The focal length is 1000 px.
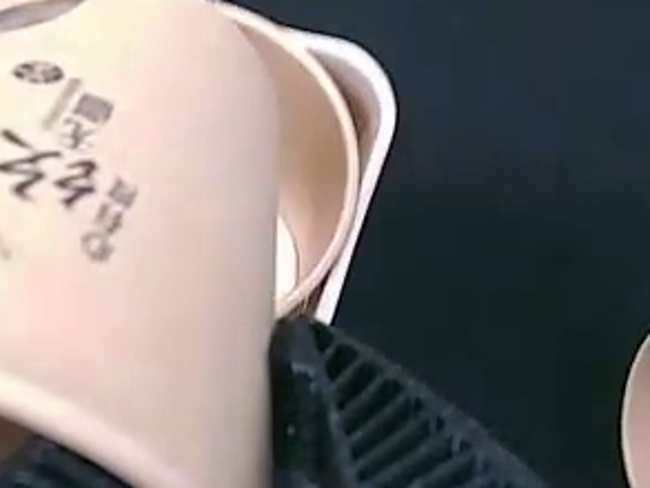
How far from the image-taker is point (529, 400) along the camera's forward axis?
0.380 metres

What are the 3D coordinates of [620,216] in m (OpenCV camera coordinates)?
(0.118, -0.011, 0.404)

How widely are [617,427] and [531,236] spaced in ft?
0.255

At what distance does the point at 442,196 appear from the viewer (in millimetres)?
396

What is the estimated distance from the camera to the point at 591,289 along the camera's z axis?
15.55 inches

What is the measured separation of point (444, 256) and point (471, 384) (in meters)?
0.050

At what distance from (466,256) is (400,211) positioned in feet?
0.101

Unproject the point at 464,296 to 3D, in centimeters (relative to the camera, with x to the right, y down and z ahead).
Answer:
(5.3, 2.0, 38.7)

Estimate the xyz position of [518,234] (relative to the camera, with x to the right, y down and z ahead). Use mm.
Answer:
(76, -4, 396)

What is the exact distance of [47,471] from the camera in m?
0.099

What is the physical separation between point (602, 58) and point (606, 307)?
0.106 m

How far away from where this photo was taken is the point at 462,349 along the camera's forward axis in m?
0.381

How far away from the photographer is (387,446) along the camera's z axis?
10.7cm

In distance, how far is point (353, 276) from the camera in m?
0.383

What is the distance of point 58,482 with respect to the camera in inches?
3.88

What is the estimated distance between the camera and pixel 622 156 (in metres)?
0.410
